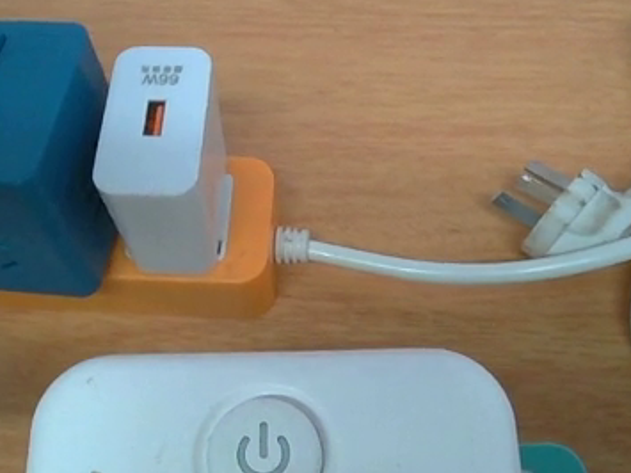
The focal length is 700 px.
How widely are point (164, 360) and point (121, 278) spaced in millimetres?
145

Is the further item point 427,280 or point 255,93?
point 255,93

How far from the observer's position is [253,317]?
249 mm

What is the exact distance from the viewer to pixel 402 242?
264 mm

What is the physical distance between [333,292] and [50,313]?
105 mm

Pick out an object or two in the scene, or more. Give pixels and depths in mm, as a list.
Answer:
- loose three-pin plug (555,207): 234 mm
- orange strip (187,288): 229 mm
- white cube socket (160,164): 186 mm

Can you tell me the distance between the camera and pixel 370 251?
10.31 inches

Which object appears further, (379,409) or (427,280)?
(427,280)

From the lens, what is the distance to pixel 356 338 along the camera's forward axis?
0.246 m

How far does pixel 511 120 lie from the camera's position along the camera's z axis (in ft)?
0.949

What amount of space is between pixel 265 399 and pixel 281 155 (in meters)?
0.210

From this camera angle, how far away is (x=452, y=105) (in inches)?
11.56

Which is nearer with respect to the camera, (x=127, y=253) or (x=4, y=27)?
(x=4, y=27)

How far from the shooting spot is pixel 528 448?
0.196m

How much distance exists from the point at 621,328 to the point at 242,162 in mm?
143

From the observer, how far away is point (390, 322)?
248 millimetres

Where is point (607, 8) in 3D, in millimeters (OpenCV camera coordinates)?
(126, -98, 317)

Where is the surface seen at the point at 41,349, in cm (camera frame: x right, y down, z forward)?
(-9.9, 4.1, 24.5)
